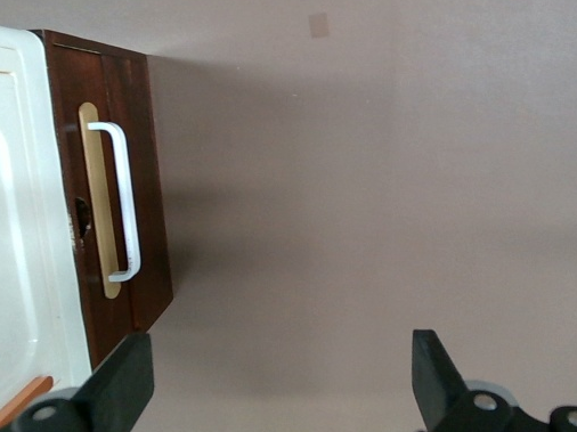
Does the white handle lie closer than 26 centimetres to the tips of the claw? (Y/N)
N

